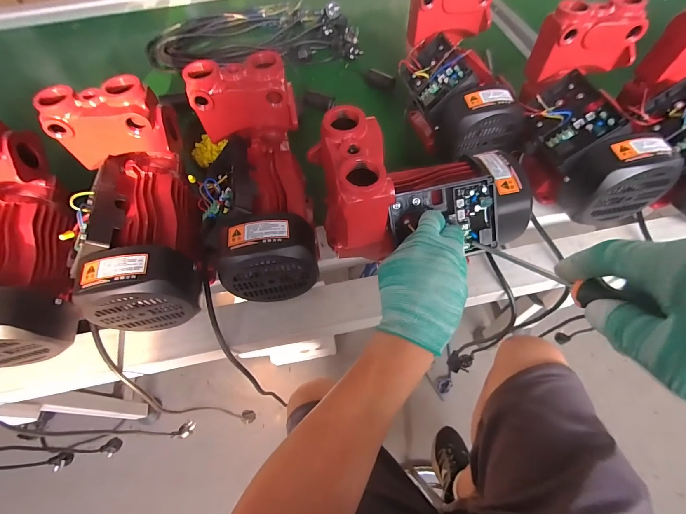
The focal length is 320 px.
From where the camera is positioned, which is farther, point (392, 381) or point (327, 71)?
point (327, 71)

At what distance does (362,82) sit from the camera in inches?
27.37

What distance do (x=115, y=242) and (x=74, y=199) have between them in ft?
0.33

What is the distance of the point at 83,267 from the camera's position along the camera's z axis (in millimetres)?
339

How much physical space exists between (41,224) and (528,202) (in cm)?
58.6

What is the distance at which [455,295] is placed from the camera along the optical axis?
0.971 feet

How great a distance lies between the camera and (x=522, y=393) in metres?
0.52

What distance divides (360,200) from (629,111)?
471 mm

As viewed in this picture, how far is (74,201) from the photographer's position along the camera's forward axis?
0.39m

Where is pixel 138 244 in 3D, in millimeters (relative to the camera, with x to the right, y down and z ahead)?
(-229, -14, 357)

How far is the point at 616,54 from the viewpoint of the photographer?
0.45 meters

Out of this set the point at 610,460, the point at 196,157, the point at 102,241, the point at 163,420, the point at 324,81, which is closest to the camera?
the point at 102,241

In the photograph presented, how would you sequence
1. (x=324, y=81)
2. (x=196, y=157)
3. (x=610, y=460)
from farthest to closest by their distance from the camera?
(x=324, y=81), (x=196, y=157), (x=610, y=460)

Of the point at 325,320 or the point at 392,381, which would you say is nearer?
the point at 392,381

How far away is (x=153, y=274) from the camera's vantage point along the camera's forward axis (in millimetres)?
343

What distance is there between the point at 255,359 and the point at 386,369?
882mm

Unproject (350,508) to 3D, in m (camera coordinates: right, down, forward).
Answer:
(0.007, 0.219, 0.279)

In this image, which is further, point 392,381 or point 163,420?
point 163,420

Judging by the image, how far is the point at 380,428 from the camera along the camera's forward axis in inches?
11.31

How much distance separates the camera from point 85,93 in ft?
1.16

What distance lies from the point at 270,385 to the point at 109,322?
0.81 meters

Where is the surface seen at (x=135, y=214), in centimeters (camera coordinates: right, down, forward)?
(-24.4, -5.0, 37.6)

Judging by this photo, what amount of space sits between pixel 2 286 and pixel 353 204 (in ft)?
1.29
